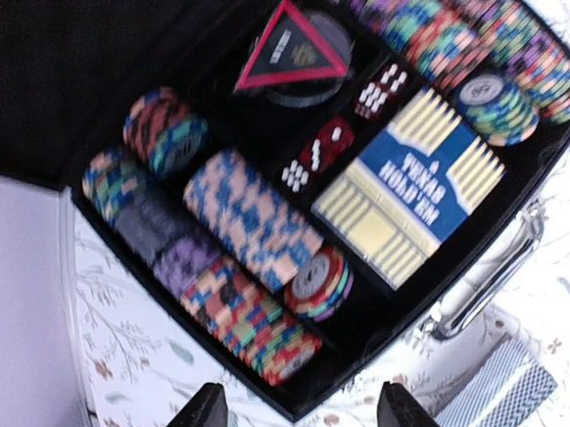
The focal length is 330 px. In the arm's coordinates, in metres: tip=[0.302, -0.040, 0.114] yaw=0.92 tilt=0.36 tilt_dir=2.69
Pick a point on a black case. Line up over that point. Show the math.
Black case: at (74, 61)
Spot straight below the gripper: (313, 320)
Error right in the image ≈ -0.120 m
Error up in the image ≈ 0.136 m
Image right, in the arm's axes = (cos(yaw), sin(yaw)) = (cos(0.92), sin(0.92)) = (0.606, 0.796)
Image up, in the arm's axes = (-sin(yaw), cos(yaw)) = (-0.796, 0.606)
Move = error right * image right + error up * image up = -0.120 * (0.606, 0.796) + 0.136 * (-0.796, 0.606) = (-0.181, -0.013) m
Target = tip + move = (0.302, -0.040) + (-0.181, -0.013) = (0.121, -0.053) m
Distance to move = sqrt((-0.181)^2 + (-0.013)^2) = 0.181 m
Already lined up (within 0.02 m)? 0.181 >= 0.02, so no
